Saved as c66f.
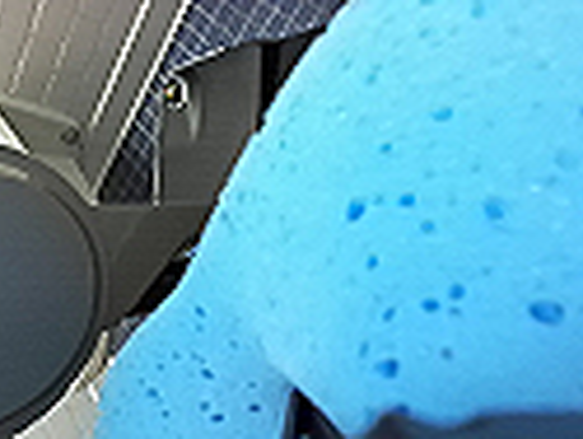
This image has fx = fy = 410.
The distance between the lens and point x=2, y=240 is 17cm.
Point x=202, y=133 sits 68cm from the camera.
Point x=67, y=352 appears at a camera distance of 19cm.
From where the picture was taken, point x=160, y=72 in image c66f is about 112cm away.
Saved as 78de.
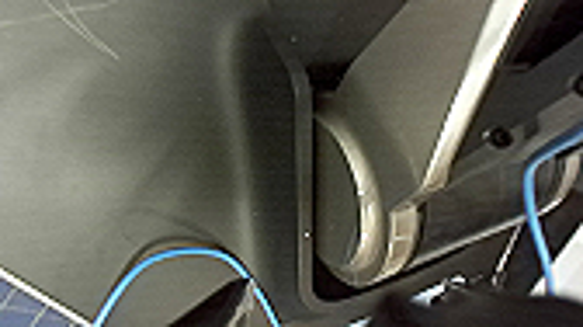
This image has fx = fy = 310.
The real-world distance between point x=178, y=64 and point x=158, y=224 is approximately 10cm.
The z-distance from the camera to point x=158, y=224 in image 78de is 20cm.
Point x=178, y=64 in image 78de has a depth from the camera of 18cm.
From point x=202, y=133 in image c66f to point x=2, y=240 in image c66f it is 53cm.
